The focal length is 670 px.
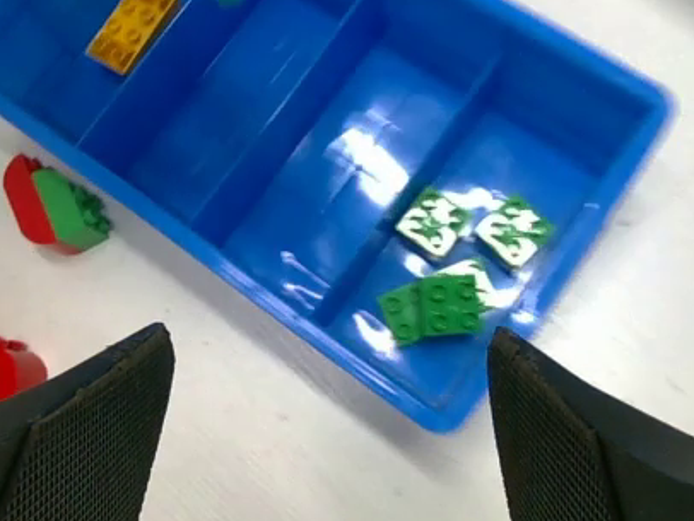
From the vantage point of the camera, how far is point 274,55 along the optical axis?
435 millimetres

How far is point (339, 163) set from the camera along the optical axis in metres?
0.415

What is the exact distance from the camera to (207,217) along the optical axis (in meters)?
0.376

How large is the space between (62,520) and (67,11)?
0.402m

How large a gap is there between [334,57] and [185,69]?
0.098 meters

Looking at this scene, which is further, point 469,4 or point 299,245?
point 299,245

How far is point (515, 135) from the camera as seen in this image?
406 millimetres

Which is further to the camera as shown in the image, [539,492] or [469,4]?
[469,4]

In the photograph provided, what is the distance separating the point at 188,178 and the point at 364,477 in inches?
8.34

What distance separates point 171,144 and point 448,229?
185mm

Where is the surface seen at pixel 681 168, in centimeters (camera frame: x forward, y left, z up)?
(39.6, -20.0, 5.5)

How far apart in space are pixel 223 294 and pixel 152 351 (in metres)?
0.276

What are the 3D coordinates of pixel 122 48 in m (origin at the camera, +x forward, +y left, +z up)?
(0.424, 0.142, 0.134)

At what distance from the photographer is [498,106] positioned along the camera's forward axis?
40.7 cm

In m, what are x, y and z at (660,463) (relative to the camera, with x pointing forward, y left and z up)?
(0.076, -0.036, -0.024)

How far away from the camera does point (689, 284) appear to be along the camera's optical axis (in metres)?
0.382

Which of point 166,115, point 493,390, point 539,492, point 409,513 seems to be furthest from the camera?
point 166,115

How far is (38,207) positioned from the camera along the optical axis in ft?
1.322

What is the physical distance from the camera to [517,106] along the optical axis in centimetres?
39.8

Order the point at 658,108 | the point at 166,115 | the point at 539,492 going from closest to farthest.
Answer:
the point at 539,492, the point at 658,108, the point at 166,115

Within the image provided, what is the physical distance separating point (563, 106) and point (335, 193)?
0.462 ft

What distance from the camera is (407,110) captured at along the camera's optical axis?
0.417 metres

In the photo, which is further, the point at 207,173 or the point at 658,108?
the point at 207,173
